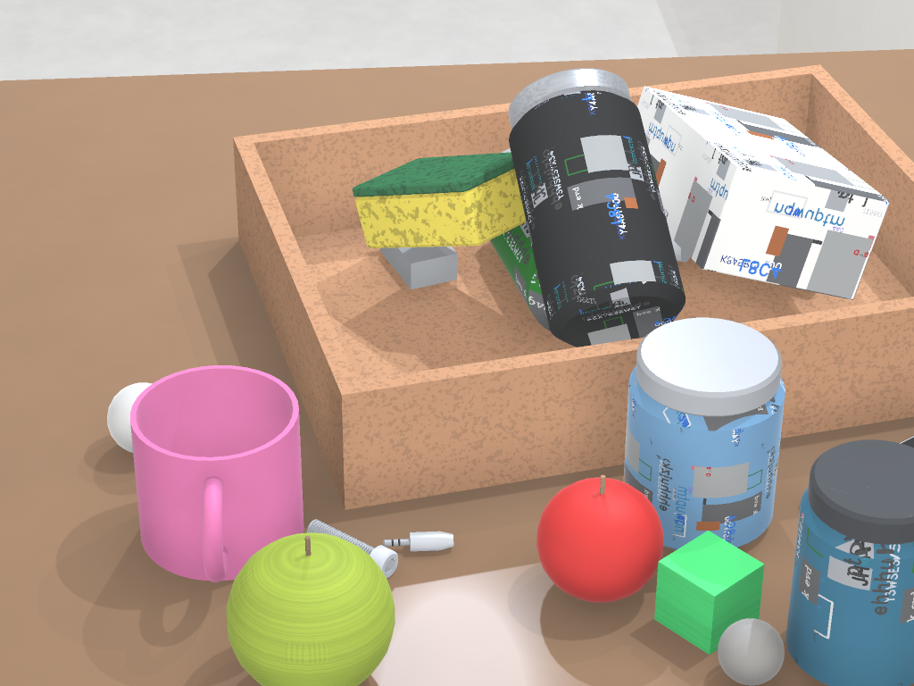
<question>What's the mug's width?
[1] 8.5 cm [2] 6.0 cm [3] 17.2 cm [4] 12.1 cm</question>
<answer>1</answer>
<question>What's the jar seen at column 706, row 429's width?
[1] 7.8 cm [2] 20.1 cm [3] 12.5 cm</question>
<answer>1</answer>
<question>Can you estimate how long the jar seen at column 706, row 429 is?
[1] 7.6 cm [2] 11.4 cm</question>
<answer>2</answer>
